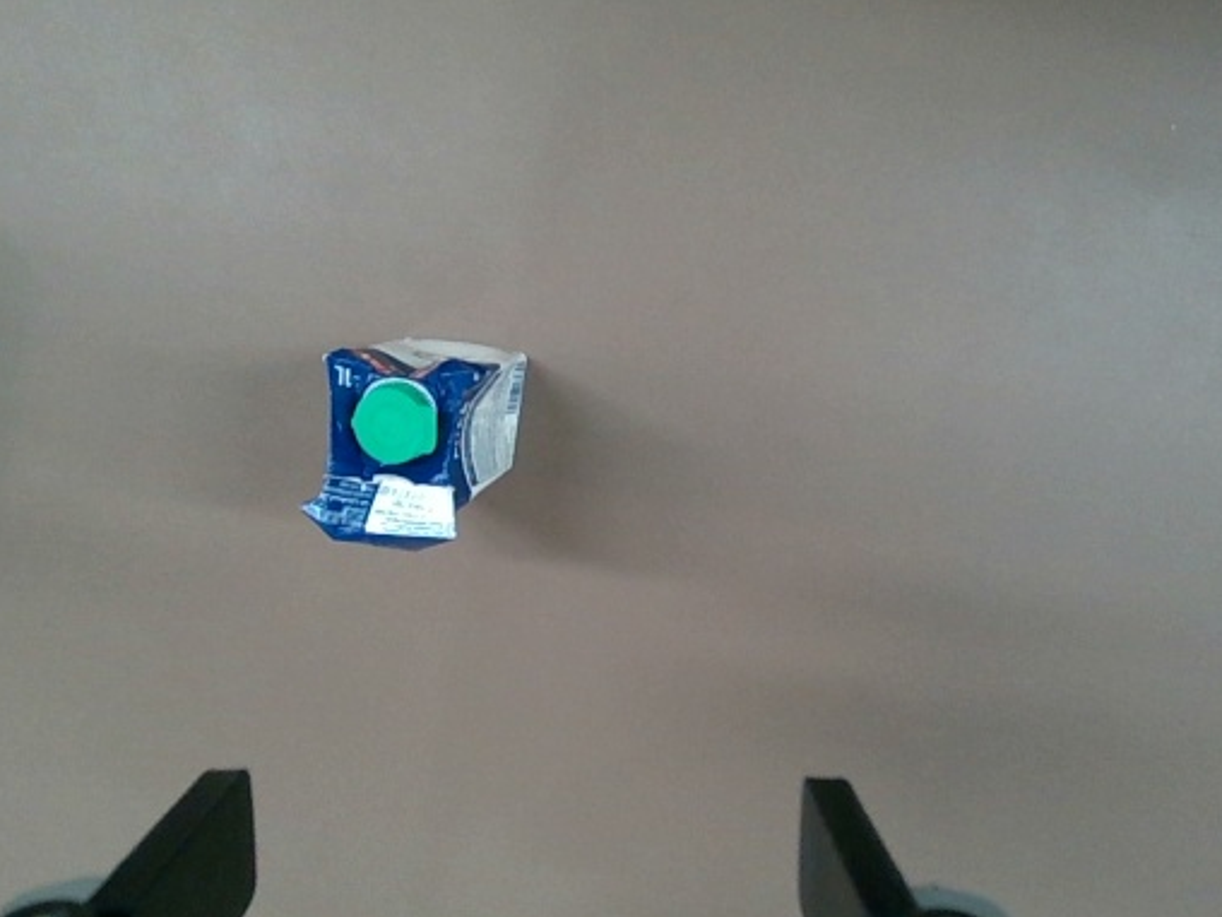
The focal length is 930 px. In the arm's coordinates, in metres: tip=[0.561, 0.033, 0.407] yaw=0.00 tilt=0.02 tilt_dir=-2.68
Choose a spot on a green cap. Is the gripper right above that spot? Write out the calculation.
Green cap: at (395, 410)
Going straight down, the gripper lands at: (586, 475)
Gap right in the picture: about -0.070 m
Gap up in the picture: about 0.055 m
Picture right, in the arm's axes = (cos(yaw), sin(yaw)) = (cos(0.00), sin(0.00)) = (1.000, 0.000)
Picture up, in the arm's axes = (-sin(yaw), cos(yaw)) = (0.000, 1.000)
Move = gap right * picture right + gap up * picture up = -0.070 * (1.000, 0.000) + 0.055 * (0.000, 1.000) = (-0.070, 0.055) m
Goal = tip + move = (0.561, 0.033) + (-0.070, 0.055) = (0.491, 0.088) m
Length of the move = sqrt((-0.070)^2 + 0.055^2) = 0.089 m
Lined up (within 0.02 m)? 0.089 >= 0.02, so no
